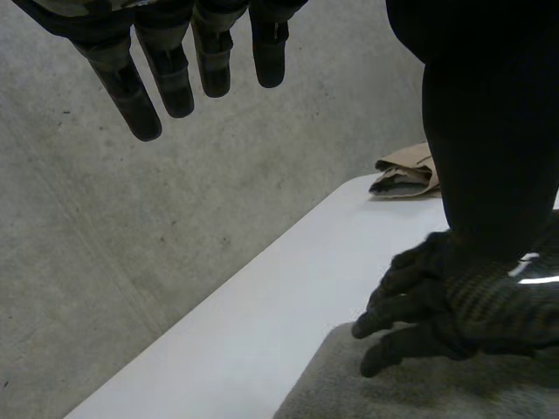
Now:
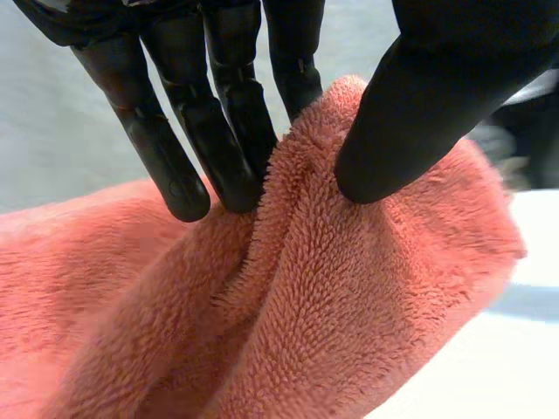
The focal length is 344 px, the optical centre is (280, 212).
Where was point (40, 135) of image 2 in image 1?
[38, 204]
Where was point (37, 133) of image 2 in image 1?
[34, 202]
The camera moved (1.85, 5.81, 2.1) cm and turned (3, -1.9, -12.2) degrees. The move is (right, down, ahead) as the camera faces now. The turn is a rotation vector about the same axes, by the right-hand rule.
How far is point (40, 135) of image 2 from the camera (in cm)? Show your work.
Same point in image 1: (38, 204)
Lens distortion: small
With the camera's turn undone = (38, 204) rotated by (-3, 1.9, 12.2) degrees = (60, 173)
Shift in y = 173 − 135 = 38 px
Pixels from centre = 173 − 212 = -39 px
Depth = (focal length × move down − pixels from centre × move ahead) ÷ shift = (344 × 5.81 − (-39) × 2.1) ÷ 38 = (1998.64 − (-81.9)) ÷ 38 = 2080.54 ÷ 38 = 54.8 cm
